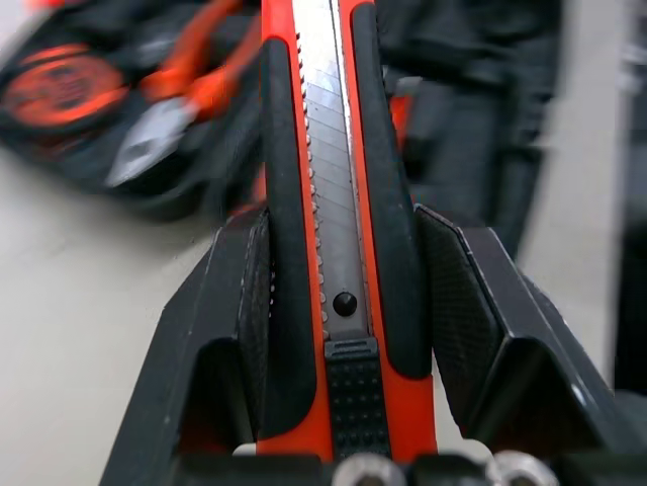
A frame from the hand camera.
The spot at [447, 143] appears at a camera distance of 9 inches.
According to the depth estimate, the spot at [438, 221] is 3 inches from the camera.
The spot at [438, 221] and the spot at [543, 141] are 8 inches apart.
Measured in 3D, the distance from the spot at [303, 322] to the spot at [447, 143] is 7 inches.
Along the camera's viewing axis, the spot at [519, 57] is 10 inches out.
